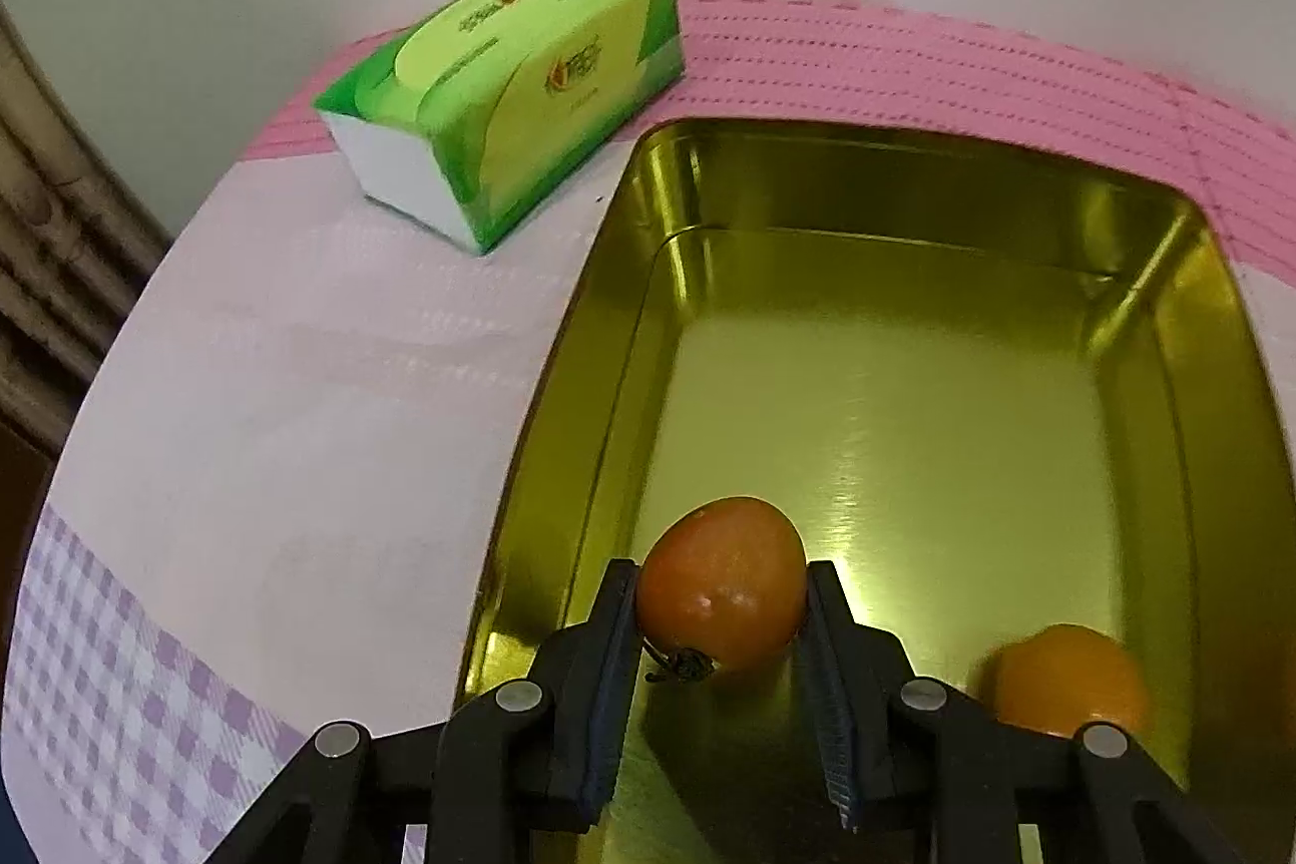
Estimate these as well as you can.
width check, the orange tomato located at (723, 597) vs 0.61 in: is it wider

yes

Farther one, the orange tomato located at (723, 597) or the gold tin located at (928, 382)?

the gold tin

